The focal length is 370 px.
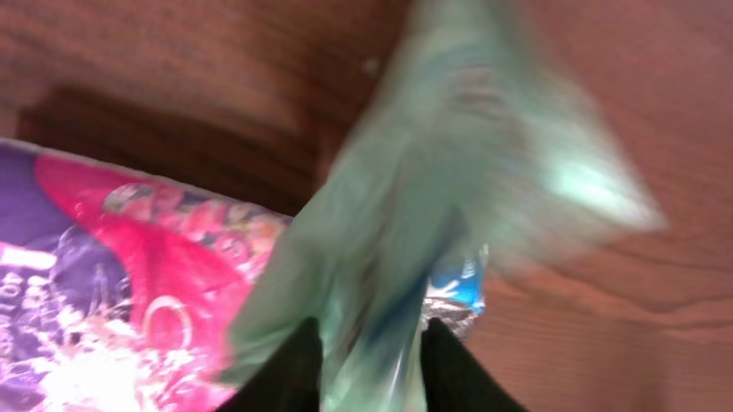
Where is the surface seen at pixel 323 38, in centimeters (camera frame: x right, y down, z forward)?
(-2.0, -7.5, 16.5)

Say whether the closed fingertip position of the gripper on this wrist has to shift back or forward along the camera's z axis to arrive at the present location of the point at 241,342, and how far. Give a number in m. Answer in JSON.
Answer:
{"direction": "forward", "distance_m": 0.029}

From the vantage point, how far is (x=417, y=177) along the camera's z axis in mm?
188

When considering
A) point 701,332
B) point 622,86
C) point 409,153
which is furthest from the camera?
point 701,332

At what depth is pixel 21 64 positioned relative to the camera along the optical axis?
0.449 feet

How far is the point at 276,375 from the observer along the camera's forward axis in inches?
2.53

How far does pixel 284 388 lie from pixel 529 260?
7.88 inches

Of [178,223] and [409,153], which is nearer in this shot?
[178,223]

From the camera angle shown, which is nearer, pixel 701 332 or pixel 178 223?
pixel 178 223

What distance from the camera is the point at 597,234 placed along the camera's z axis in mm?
239

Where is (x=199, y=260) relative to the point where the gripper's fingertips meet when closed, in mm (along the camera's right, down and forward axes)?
(-53, -17, 23)

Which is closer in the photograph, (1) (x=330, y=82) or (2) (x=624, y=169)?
(1) (x=330, y=82)

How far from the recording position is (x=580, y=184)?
8.87 inches

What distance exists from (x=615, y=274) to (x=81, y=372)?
291mm

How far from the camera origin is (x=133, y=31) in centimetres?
14.4

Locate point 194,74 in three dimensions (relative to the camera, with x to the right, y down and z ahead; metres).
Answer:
(-0.073, -0.055, 0.153)

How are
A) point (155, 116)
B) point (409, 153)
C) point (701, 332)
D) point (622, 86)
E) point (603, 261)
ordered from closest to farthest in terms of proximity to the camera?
point (155, 116) < point (409, 153) < point (622, 86) < point (603, 261) < point (701, 332)

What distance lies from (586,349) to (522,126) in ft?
0.565

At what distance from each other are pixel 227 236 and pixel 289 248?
2.1 cm

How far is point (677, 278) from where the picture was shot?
272mm

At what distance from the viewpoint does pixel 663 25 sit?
0.704ft

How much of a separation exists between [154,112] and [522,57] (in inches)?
7.02

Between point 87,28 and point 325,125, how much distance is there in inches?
3.85

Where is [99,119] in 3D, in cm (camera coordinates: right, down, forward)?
(-10.8, -3.5, 14.7)

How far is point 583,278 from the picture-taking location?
0.244 metres

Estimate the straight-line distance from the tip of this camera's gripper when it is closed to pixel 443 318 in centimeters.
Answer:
8.5

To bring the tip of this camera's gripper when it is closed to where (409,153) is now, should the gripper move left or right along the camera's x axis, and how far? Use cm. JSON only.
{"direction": "right", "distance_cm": 2.1}
